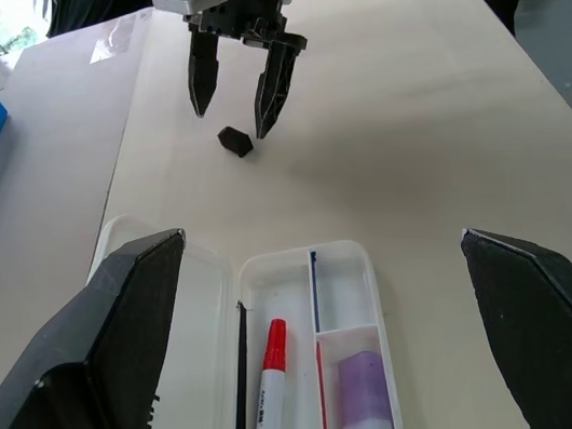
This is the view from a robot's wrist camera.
I need to know: is the spot at pixel <318, 264> nearer the camera than the red marker at <271, 381> is? Write 1 for yes and 0 for no.
=> 0
Now determine: the spot at pixel <65, 405> or the lavender marker at <362, 399>, which is farther from the camera?
=> The lavender marker at <362, 399>.
Please give distance of the spot at pixel <318, 264> from the lavender marker at <362, 399>.
=> 9.4 centimeters.
which of the spot at pixel <218, 387> and the spot at pixel <157, 352> does the camera see from farther away
=> The spot at pixel <218, 387>.
Please report the distance between the lens and the spot at pixel <56, 254>.
=> 37.6 centimeters.
For my depth test, please say which of the spot at pixel <354, 419> and the spot at pixel <552, 129> is the farther object.
=> The spot at pixel <552, 129>.
What is the true 3D distance from the spot at pixel <157, 352> to the red marker at <271, 381>?
=> 16.8 centimeters.
If I drew a straight line from the spot at pixel <56, 254> to the spot at pixel <65, 405>, how long would it be?
=> 35.7 centimeters.
